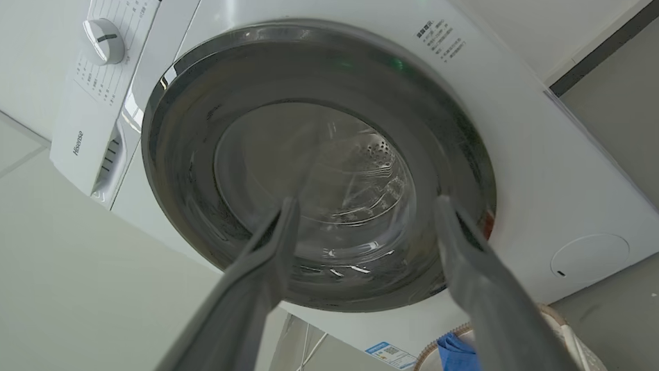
Which has more distance from the camera: point (67, 162) or the washing machine located at (544, 171)?

point (67, 162)

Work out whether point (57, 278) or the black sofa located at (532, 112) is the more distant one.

black sofa not visible

How far does point (82, 268) sit from point (650, 75)?

roughly 166.5 centimeters

Point (353, 353) further away than point (653, 149)?

yes

